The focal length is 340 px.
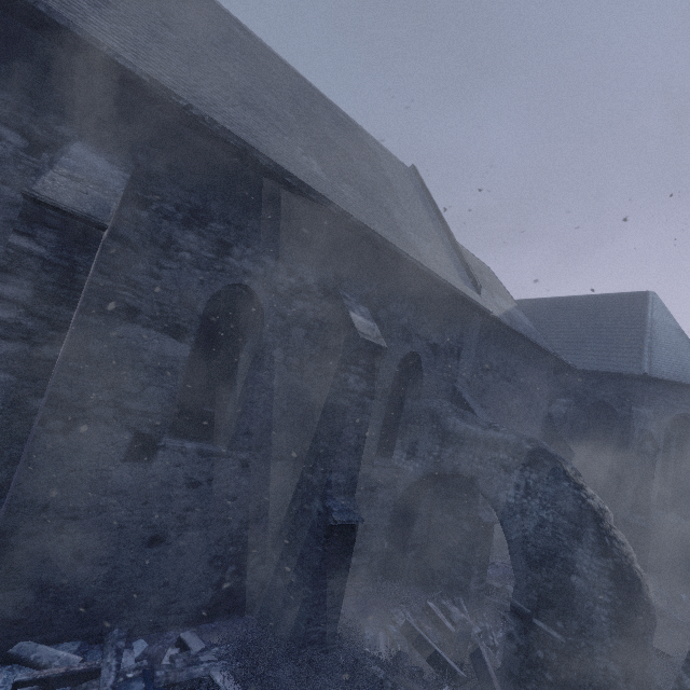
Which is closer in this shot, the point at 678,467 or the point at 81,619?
the point at 81,619

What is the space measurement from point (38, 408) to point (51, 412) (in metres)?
1.25

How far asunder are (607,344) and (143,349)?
17612 mm

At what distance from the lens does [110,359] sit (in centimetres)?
460

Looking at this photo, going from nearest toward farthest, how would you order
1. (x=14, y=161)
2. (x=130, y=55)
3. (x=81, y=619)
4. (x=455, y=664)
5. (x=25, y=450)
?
1. (x=25, y=450)
2. (x=14, y=161)
3. (x=81, y=619)
4. (x=130, y=55)
5. (x=455, y=664)

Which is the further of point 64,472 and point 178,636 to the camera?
point 178,636

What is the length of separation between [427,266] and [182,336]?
17.8 ft

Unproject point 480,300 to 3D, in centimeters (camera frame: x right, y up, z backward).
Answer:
(373, 123, -950)

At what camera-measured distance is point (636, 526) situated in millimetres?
11250

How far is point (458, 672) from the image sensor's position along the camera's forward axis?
16.3 ft

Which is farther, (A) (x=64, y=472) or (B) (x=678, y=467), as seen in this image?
(B) (x=678, y=467)

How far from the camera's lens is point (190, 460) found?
5.23 metres

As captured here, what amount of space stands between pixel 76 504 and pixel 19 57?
540 centimetres

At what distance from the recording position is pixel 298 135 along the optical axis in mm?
7539

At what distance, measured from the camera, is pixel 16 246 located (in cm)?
317

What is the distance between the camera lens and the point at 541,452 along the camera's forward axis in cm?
570

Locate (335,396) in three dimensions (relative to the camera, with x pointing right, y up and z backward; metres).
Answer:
(-0.15, -0.87, -5.83)

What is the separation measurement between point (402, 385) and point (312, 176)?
199 inches

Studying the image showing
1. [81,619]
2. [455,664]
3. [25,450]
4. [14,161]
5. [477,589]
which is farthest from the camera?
[477,589]

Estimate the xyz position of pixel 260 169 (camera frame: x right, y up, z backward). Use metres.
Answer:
(-1.36, 2.82, -5.55)

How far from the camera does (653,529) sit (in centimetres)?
1105

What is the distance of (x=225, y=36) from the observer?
8164 millimetres

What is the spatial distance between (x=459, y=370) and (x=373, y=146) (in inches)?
325
